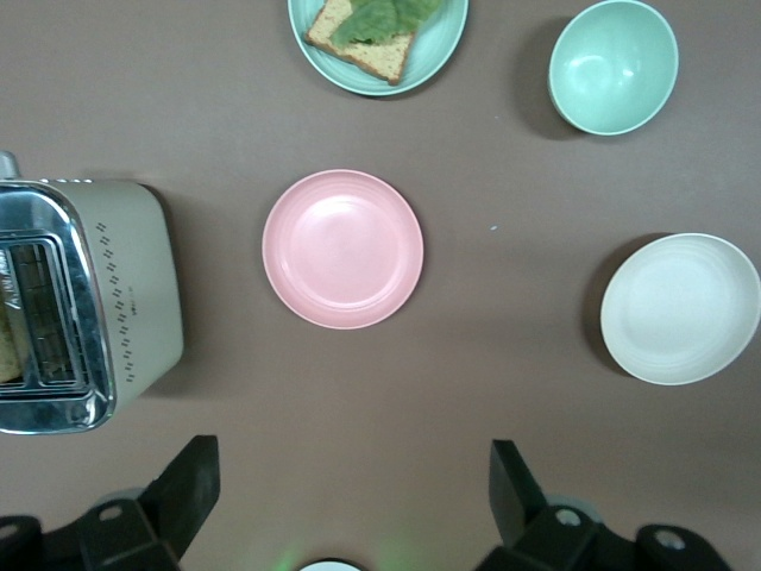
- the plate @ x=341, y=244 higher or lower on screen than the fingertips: Higher.
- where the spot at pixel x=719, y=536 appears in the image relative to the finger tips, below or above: Below.
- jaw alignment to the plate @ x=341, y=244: Left: 4.5 cm; up: 8.3 cm.
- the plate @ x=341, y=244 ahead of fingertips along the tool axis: 43.4 cm.
